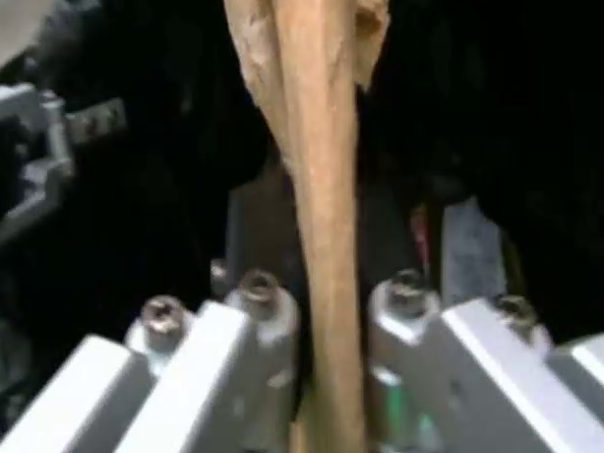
I want to know how far the point at x=97, y=41 is from the point at x=22, y=100. (in cm)
4.5
Is the point at x=97, y=41 further away from the camera than the point at x=11, y=137?
yes
At what distance from the camera does the point at x=39, y=77 appear? (in cm)
19.1
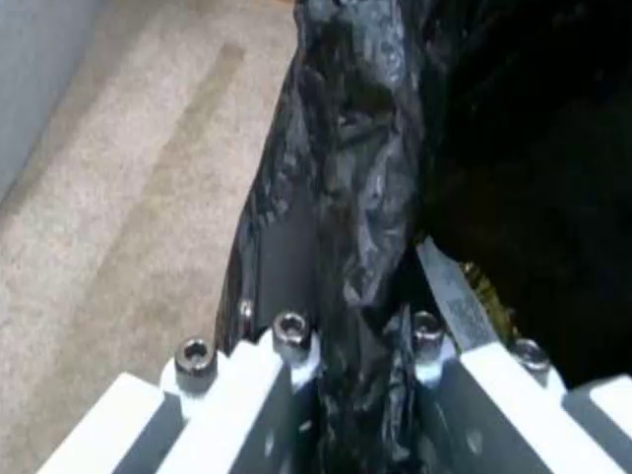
I want to know how far the point at x=391, y=68 is from the point at x=63, y=261. (in cm)
48.5
Is the point at x=223, y=207 further away from the camera than the point at x=105, y=320?
yes
At what distance from the camera does the point at x=391, y=68 appear? (in cm)
10.5
